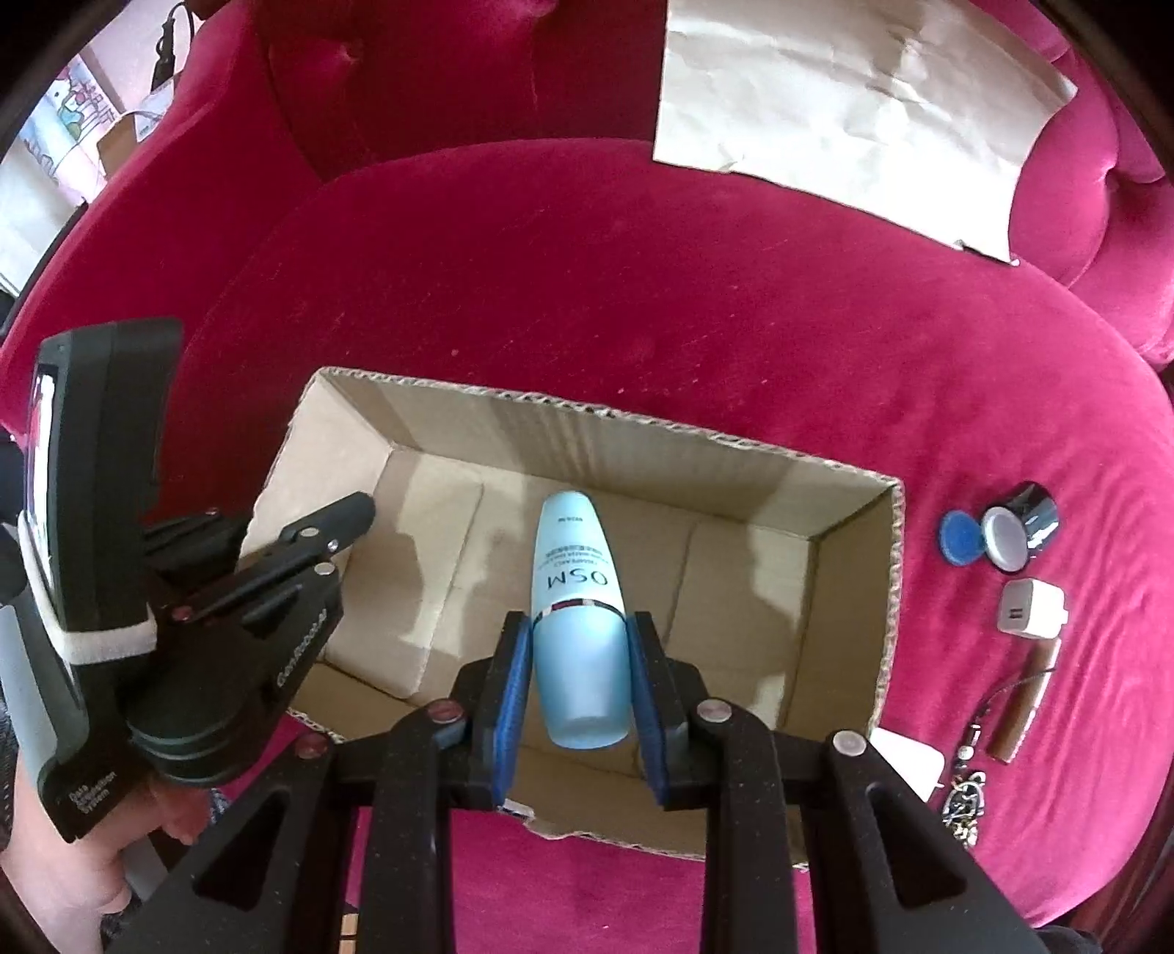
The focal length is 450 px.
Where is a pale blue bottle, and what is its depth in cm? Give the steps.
Pixel: (577, 587)
Edge pixels: (531, 624), (625, 617)
Span in the image = √((625 - 531)² + (624 - 617)²) = 94 px
Real span ≈ 2.4 cm
Distance from the camera = focal length · real span / span in the image = 450 · 2.4 / 94 = 11.5 cm
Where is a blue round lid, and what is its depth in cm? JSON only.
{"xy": [962, 538], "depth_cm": 16.1}
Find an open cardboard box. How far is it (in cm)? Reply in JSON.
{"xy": [891, 587], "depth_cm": 10.4}
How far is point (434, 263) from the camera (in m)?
0.243
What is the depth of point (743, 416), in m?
0.193
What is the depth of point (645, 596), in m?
0.176
